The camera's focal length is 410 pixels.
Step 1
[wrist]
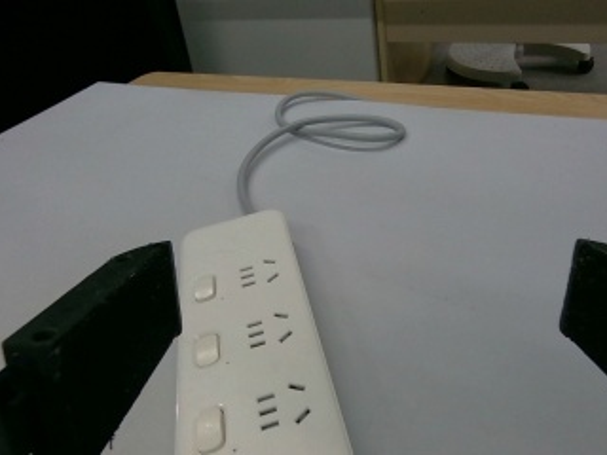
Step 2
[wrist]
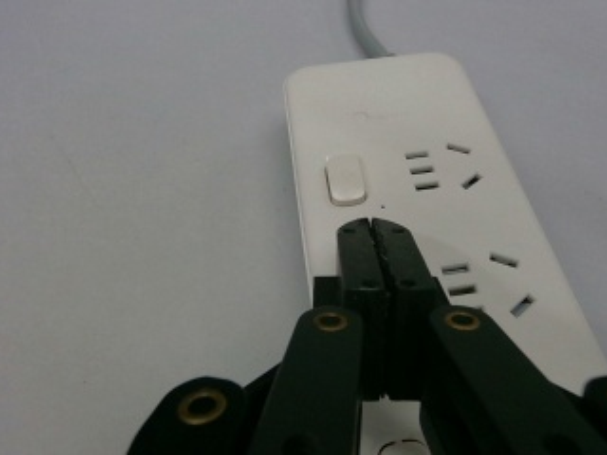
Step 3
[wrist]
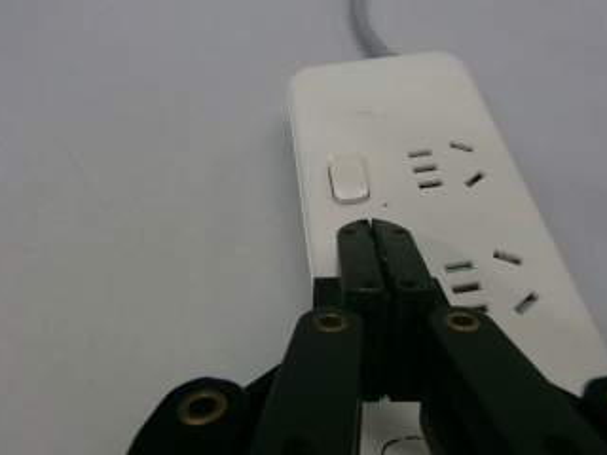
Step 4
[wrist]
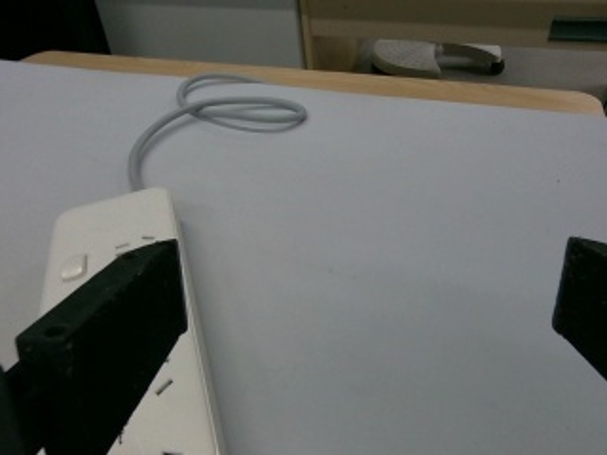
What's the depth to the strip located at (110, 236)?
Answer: Roughly 9.7 inches.
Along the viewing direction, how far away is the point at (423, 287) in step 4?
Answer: Roughly 8.9 inches.
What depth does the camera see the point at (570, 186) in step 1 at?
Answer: Roughly 11.2 inches.
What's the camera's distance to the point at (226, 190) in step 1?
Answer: Roughly 14.4 inches.
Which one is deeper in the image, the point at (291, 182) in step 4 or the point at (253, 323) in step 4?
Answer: The point at (291, 182) in step 4.
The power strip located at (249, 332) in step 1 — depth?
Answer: Roughly 8.3 inches.
